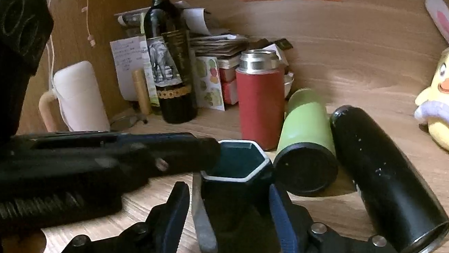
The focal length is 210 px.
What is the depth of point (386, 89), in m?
0.334
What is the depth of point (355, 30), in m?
0.313
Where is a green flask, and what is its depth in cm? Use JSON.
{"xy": [307, 141], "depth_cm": 17.9}
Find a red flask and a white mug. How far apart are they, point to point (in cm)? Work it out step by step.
Red flask: at (259, 100), depth ≈ 25.0 cm
White mug: at (78, 97), depth ≈ 28.9 cm
Difference across the image ≈ 29.2 cm
Depth difference = 28.9 - 25.0 = 3.9 cm
Straight-line distance = sqrt(difference across the image^2 + depth difference^2) = sqrt(29.2^2 + 3.9^2) = 29.5 cm
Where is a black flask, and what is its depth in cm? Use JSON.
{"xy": [389, 179], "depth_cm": 13.3}
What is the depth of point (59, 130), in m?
0.298
